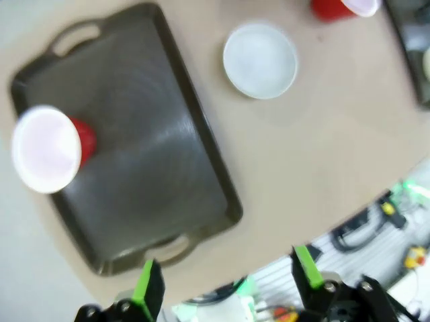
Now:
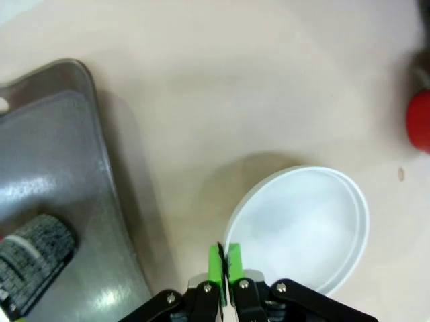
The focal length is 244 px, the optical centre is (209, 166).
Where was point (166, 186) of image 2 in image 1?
[186, 54]
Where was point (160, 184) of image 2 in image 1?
[183, 53]
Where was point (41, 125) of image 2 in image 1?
[119, 37]
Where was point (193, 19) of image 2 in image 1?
out of view
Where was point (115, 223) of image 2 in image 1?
[164, 73]
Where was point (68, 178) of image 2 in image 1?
[137, 59]
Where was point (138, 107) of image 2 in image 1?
[167, 23]
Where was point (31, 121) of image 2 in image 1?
[112, 36]
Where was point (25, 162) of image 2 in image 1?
[109, 57]
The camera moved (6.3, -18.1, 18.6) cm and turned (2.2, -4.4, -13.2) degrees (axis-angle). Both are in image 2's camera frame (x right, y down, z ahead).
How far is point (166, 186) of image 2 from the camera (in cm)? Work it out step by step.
Same point in image 1: (186, 54)
Lens distortion: too large to triangulate
Estimated depth ≈ 18.0 cm
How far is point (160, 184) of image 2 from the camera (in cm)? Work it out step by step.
Same point in image 1: (183, 53)
Lens distortion: too large to triangulate
Estimated depth ≈ 17.9 cm
